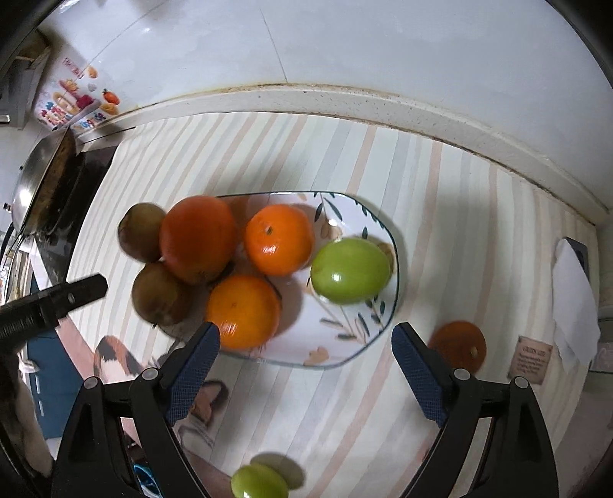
- Does a 30mm opening suffice to grasp the green apple at 349,270 across its width? True or false?
- False.
- How far back from the lens is the leaf-patterned plate, in mm?
- 201mm.
- Say the depth of the green apple at 349,270. Use mm.
- 167mm.
